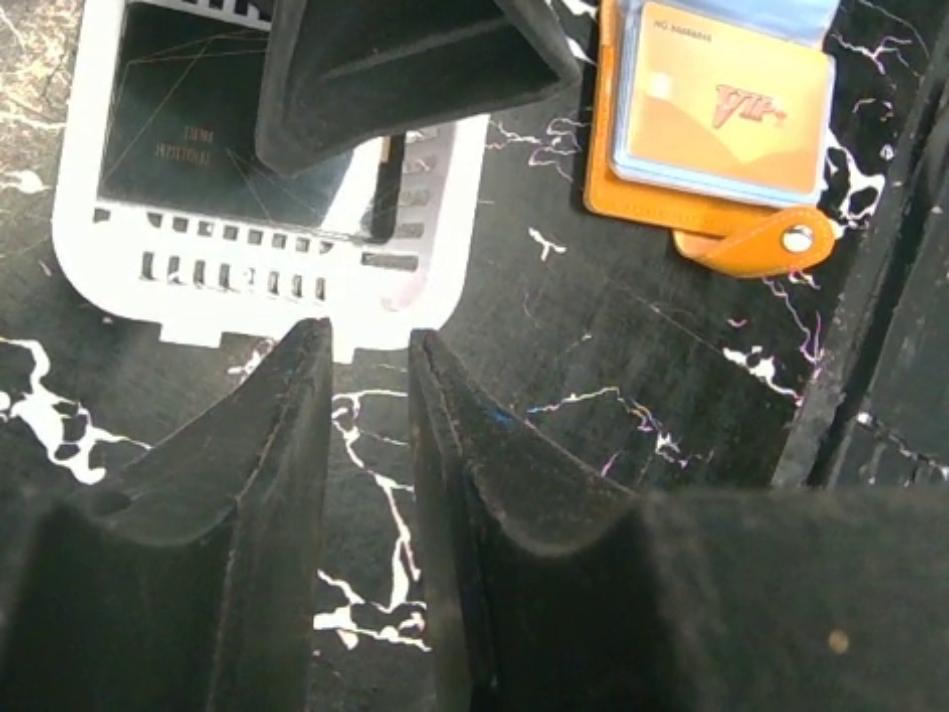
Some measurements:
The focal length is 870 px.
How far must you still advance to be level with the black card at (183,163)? 90 mm
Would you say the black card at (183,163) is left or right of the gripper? Left
